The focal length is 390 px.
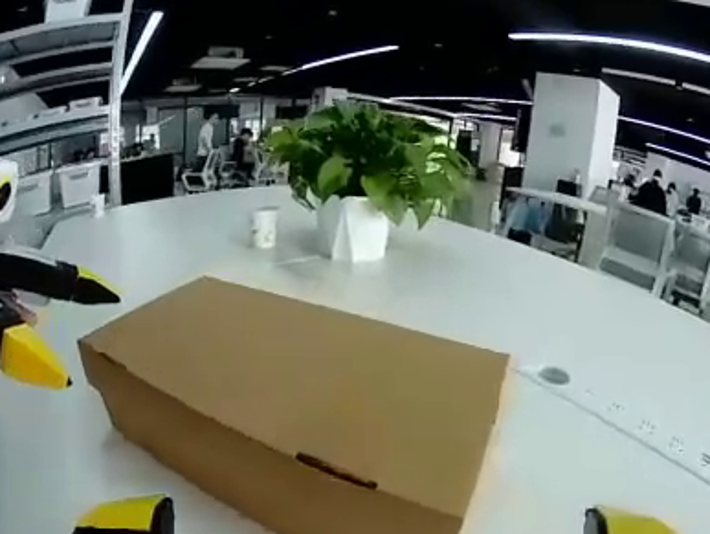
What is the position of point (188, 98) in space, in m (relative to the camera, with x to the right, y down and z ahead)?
(-2.874, -3.007, 5.833)

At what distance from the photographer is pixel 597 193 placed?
12.205ft

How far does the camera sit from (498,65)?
481.8cm

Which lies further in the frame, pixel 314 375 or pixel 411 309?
pixel 411 309

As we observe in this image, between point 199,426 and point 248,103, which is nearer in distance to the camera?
point 199,426

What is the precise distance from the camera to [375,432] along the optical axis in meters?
0.179

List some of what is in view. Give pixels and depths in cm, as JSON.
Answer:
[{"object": "white power strip", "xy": [637, 428], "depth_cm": 29.7}]

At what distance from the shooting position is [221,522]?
0.666 feet

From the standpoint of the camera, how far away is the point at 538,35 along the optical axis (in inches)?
137.17

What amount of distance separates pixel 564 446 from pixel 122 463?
0.377 metres

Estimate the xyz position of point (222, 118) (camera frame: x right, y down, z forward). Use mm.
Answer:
(-2258, -2608, 6062)

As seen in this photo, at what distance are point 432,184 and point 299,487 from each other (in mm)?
562

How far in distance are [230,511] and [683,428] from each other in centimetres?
46.2

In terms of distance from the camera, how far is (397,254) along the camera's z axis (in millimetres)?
791

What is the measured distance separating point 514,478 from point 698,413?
302 mm

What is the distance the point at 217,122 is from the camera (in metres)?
6.036

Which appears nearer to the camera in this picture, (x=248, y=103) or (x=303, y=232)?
(x=303, y=232)

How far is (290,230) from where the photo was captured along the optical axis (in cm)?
94.4
